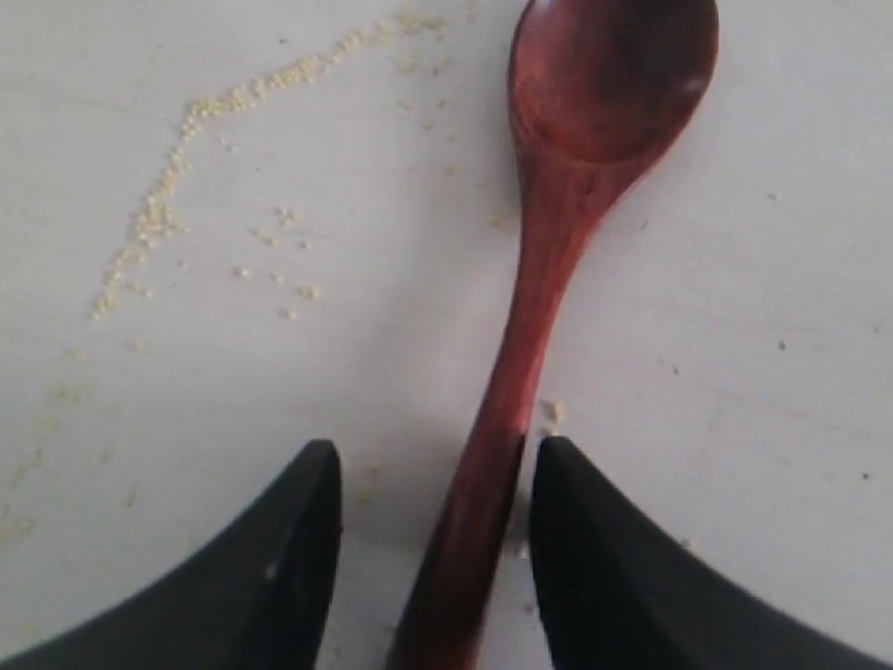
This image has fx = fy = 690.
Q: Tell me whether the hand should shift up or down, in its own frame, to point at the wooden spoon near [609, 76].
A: up
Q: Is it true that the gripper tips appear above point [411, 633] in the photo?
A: Yes
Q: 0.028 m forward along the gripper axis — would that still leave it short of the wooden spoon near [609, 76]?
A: Yes
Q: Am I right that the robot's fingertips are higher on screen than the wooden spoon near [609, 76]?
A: No
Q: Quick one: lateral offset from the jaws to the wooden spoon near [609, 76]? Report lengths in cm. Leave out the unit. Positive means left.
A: -3.6
